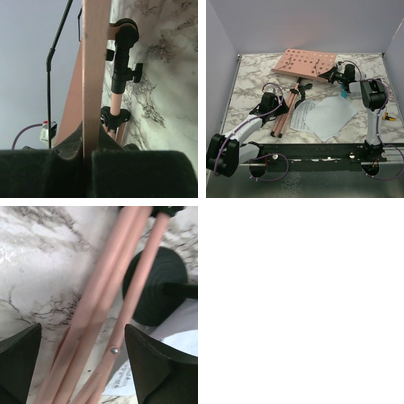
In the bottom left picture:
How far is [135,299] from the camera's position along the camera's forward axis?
160 mm

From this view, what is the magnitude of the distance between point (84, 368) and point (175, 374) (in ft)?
0.523

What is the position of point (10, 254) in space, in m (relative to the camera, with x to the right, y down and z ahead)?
(-0.084, -0.047, 0.148)

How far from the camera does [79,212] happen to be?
171 mm

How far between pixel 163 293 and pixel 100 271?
0.107m

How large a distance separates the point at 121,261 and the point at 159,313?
10.6cm

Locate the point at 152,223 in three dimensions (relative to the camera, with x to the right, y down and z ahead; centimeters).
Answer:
(7.1, -10.7, 21.6)

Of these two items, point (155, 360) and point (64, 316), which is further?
point (64, 316)

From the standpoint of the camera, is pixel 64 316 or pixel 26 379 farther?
pixel 64 316

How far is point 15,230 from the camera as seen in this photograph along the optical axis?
14.7 cm

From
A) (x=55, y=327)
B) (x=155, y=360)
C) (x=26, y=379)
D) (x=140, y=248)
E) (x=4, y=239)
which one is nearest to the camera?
(x=155, y=360)

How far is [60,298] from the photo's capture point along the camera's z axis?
0.580ft

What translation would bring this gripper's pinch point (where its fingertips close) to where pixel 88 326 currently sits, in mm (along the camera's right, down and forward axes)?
(5, -1, 3)

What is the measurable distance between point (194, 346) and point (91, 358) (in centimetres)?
20.1

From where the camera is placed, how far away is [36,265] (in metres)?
0.160

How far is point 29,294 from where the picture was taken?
161mm

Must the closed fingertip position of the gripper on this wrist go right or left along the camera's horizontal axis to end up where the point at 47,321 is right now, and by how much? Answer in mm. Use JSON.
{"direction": "left", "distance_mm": 42}

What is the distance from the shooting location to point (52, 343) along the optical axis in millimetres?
181

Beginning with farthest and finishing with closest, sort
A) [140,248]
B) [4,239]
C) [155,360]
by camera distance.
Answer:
[140,248]
[4,239]
[155,360]

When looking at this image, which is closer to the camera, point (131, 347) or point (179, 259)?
point (131, 347)

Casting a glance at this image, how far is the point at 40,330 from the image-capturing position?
0.480 ft

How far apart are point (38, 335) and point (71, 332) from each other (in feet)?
0.095

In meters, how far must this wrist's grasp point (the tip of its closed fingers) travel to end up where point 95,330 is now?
0.013

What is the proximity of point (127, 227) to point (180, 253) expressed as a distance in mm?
134

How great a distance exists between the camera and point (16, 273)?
0.502 feet

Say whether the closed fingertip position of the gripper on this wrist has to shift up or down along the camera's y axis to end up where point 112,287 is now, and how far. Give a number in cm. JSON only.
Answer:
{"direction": "up", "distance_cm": 3.8}

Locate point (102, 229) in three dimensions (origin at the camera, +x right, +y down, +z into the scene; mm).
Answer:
(4, -87, 186)
